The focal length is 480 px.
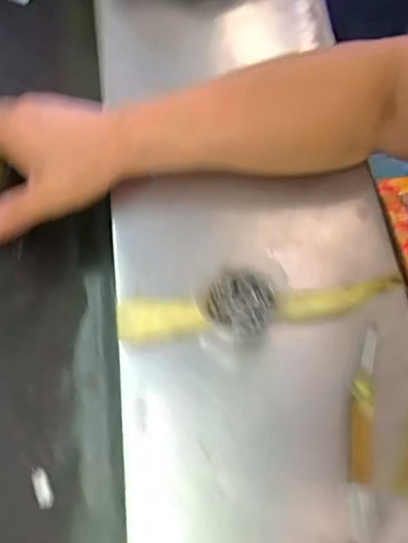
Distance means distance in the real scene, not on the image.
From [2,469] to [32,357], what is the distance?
0.09 meters

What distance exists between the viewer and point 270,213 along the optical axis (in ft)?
1.33

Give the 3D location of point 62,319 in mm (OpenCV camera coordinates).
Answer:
(-118, 41, 410)

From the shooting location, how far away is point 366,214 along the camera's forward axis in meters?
0.39

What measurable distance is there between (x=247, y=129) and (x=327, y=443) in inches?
9.78

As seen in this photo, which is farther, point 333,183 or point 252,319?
point 333,183

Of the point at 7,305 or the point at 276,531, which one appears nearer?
the point at 276,531

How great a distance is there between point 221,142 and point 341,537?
305mm

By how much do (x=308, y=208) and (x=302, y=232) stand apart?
23 mm

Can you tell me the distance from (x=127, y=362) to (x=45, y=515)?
0.12 m

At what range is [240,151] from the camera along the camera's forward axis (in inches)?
15.69

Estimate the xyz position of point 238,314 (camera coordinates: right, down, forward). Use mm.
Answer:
(25, 30, 331)

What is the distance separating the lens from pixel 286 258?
15.00 inches

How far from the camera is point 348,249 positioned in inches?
15.12

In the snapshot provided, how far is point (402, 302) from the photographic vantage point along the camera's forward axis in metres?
0.36

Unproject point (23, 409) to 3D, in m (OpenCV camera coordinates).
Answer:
(-0.139, 0.107, 0.374)

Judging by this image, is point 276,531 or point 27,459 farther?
point 27,459

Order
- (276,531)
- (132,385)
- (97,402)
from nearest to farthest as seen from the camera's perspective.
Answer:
(276,531) → (132,385) → (97,402)

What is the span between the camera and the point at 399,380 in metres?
0.33

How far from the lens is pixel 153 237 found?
39.0 cm

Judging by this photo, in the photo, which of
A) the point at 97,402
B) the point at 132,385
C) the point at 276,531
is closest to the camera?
the point at 276,531

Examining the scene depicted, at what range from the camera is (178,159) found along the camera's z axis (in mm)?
399

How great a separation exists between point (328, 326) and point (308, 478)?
0.11m
